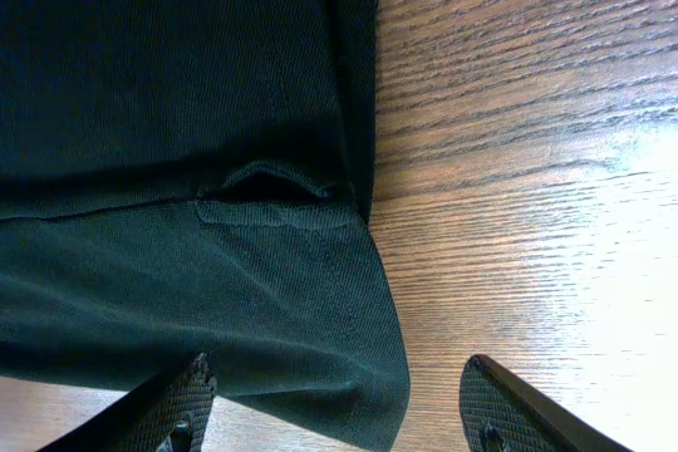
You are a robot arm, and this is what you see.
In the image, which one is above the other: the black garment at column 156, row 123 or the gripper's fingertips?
the black garment at column 156, row 123
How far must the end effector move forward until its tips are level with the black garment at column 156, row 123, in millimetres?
57 mm
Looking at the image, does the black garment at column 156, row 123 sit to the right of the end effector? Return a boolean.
false
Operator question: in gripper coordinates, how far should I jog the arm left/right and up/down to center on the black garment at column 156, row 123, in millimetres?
left by 56 mm, up by 47 mm
